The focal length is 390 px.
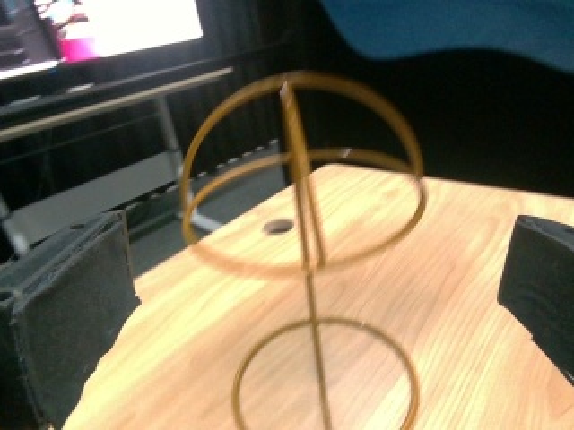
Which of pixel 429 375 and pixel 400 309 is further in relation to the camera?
pixel 400 309

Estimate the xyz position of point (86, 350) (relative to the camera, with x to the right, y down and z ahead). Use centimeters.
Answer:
(-3.6, 2.5, 6.9)

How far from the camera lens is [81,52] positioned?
57.35 inches

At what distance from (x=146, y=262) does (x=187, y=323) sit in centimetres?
139.2

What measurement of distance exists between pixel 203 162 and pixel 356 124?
1206 mm

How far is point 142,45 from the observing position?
159.8 centimetres

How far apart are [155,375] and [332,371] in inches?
6.81

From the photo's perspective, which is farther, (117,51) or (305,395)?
(117,51)

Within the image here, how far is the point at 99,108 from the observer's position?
111.9 cm

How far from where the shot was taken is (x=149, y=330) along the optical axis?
0.44m

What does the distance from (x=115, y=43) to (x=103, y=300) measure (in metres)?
1.74

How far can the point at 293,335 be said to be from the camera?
0.40 m

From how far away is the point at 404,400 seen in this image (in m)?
0.31

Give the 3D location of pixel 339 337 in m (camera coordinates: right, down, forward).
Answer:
(0.052, 0.122, 0.386)

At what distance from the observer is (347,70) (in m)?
1.57

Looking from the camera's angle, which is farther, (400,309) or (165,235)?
(165,235)

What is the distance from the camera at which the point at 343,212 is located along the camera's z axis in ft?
2.02
